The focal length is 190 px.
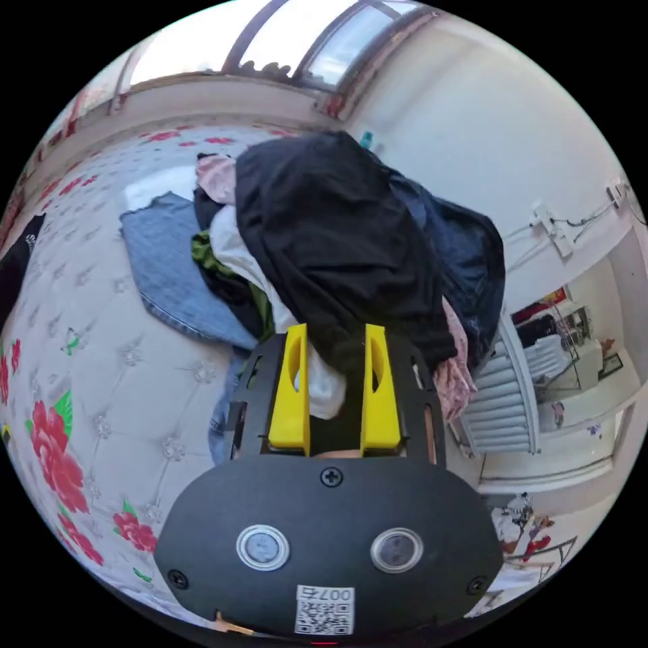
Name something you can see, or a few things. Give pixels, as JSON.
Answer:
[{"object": "radiator", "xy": [499, 405]}, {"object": "black pants", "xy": [337, 250]}]

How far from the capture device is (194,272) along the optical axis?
24.3 centimetres
